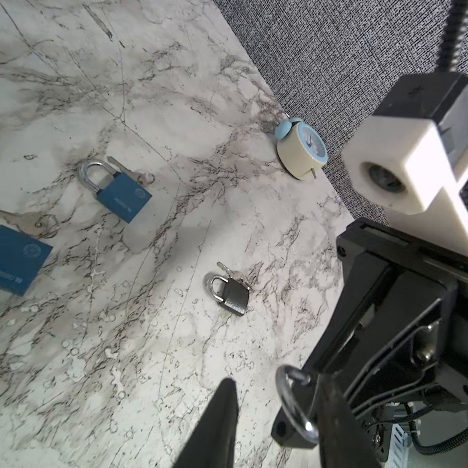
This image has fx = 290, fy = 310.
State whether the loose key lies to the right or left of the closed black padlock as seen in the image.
Left
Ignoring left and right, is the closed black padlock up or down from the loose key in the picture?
Down
